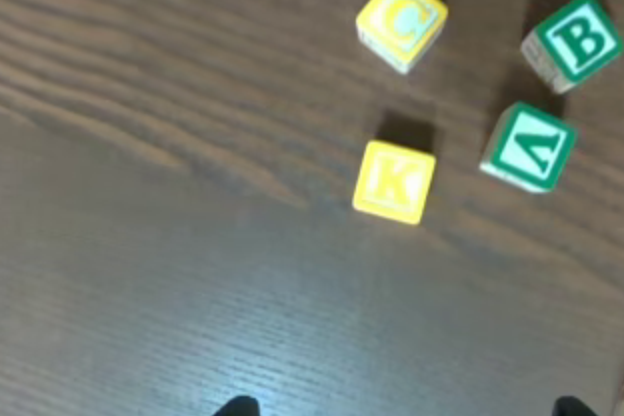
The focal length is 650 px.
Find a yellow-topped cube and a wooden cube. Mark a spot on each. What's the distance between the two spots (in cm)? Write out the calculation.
Yellow-topped cube: pixel (405, 13), depth ≈ 27.9 cm
Wooden cube: pixel (575, 43), depth ≈ 28.1 cm
Difference across the image ≈ 7.5 cm
Depth difference = 28.1 − 27.9 = 0.2 cm
Straight-line distance = √(difference across the image² + depth difference²) = √(7.5² + 0.2²) = 7.5 cm
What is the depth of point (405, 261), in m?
0.31
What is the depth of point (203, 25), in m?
0.31
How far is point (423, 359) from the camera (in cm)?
31.2
